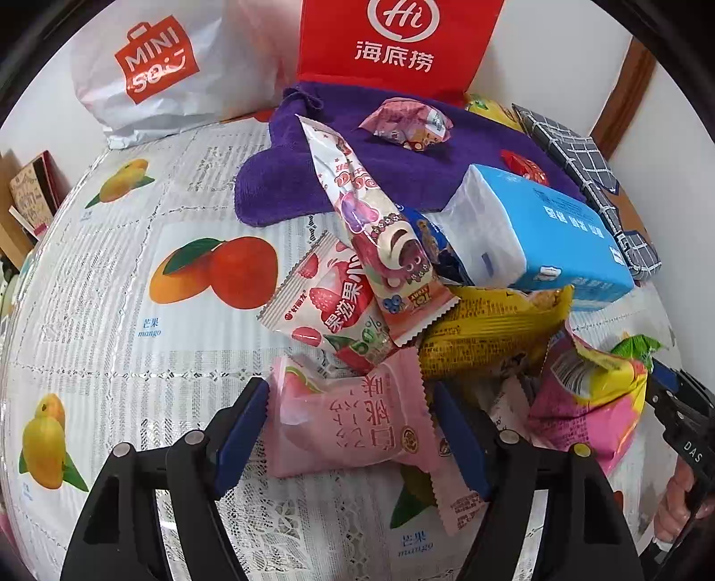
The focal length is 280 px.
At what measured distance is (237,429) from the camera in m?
0.077

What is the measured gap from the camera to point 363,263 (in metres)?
0.118

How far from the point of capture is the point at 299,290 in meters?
0.137

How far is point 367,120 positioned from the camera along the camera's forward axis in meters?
0.206

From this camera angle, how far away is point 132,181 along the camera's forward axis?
17.7 cm

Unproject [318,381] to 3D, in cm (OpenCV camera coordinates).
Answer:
(-1.5, 3.1, 11.7)

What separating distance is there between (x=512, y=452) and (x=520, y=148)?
0.405 m

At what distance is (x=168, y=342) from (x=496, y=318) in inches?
6.33

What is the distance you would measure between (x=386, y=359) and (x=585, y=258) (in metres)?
0.141

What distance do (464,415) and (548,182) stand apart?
13.12 inches

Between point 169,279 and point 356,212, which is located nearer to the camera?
point 356,212

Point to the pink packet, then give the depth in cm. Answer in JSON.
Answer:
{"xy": [353, 425], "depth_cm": 10.2}

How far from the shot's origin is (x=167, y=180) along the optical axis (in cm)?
18.0

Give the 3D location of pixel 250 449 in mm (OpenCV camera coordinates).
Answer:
(-36, 49, 84)

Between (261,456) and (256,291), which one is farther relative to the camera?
(256,291)

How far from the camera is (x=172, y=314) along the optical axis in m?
0.129

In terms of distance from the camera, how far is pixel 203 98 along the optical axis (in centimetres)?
20.0
